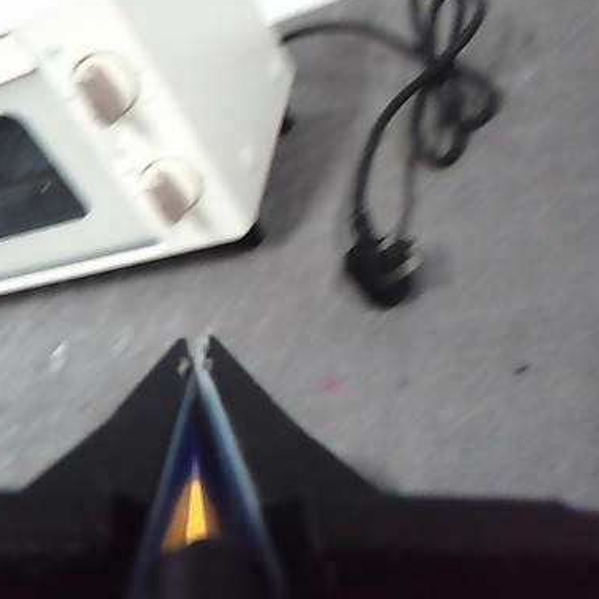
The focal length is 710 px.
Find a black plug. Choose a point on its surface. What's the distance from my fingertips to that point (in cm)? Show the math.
Where the fingertips would meet: at (196, 355), depth ≈ 13.4 cm
Black plug: at (382, 267), depth ≈ 36.6 cm
Forward = object depth − fingertip depth = 36.6 − 13.4 = 23.2 cm
Right of the fingertips ≈ 9.6 cm
Down from the fingertips ≈ -0.1 cm
Total distance = √(forward² + right² + down²) = √(23.2² + 9.6² + (-0.1)²) = 25.1 cm
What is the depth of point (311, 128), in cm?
56.5
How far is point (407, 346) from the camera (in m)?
0.35
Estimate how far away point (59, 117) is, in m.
0.41
